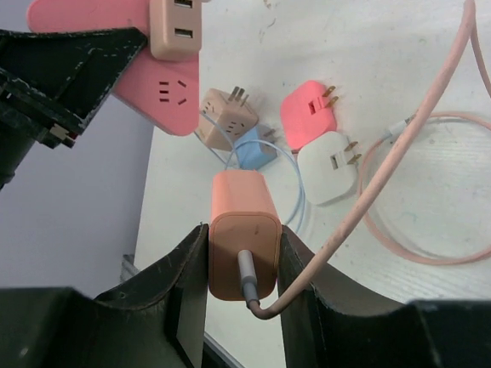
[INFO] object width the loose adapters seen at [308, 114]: 5.7 cm
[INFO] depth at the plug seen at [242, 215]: 12.4 cm
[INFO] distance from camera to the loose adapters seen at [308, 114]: 34.4 cm
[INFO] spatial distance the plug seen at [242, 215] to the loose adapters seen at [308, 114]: 24.6 cm
